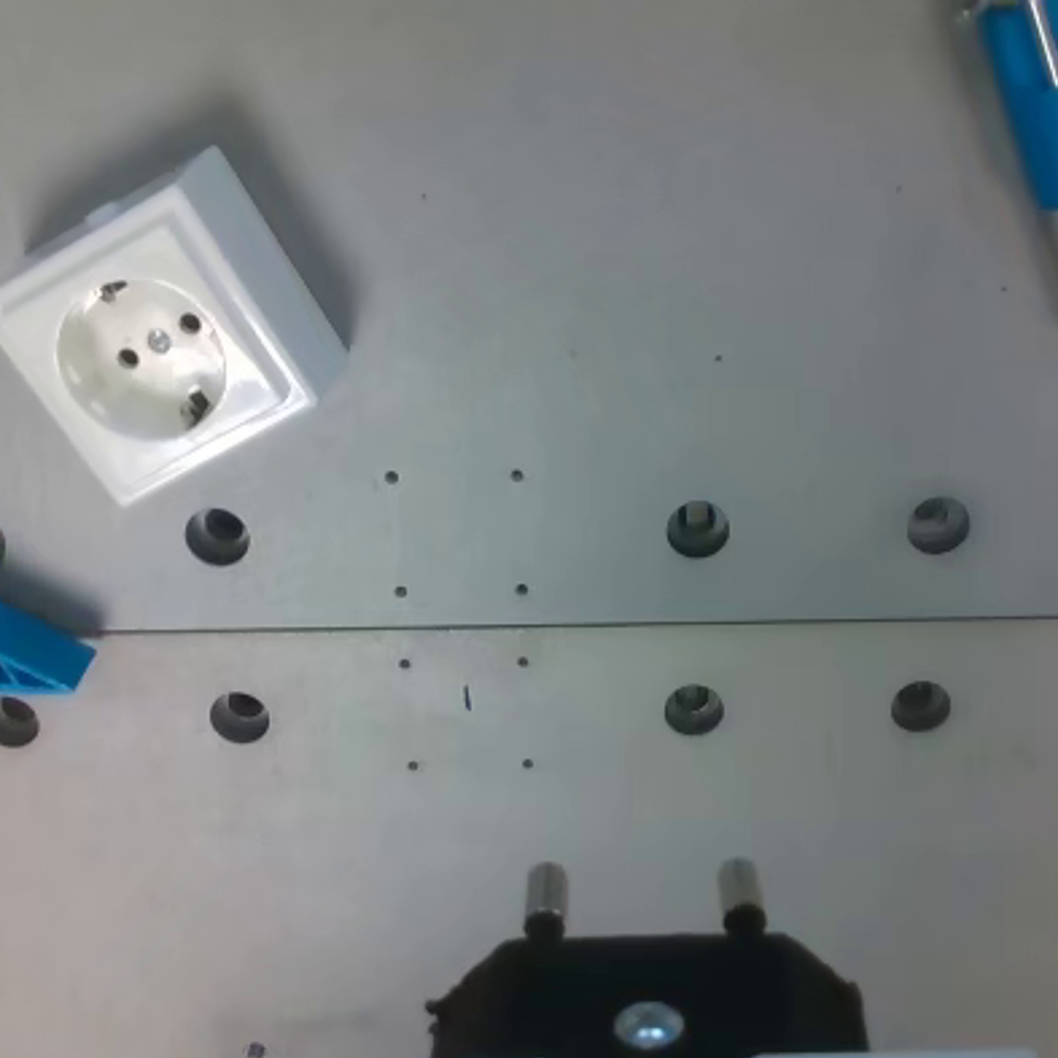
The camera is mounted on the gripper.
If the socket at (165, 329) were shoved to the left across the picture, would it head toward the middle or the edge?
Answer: the edge
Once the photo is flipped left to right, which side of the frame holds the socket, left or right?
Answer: right
